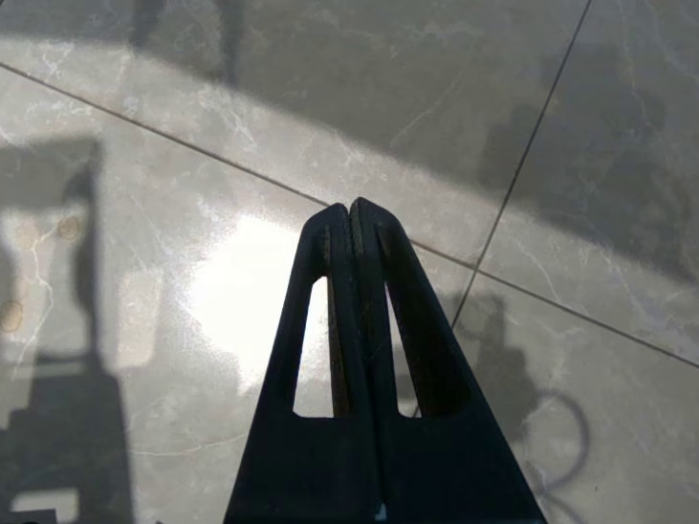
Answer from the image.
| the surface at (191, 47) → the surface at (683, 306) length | 22.2 inches |
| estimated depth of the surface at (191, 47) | 24.9 inches |
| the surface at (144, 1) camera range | 25.0 inches |
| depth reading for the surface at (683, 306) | 24.6 inches |
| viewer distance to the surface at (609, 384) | 24.3 inches |
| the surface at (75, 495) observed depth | 23.6 inches |
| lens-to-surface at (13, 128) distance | 24.6 inches |
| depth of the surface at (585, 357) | 24.4 inches |
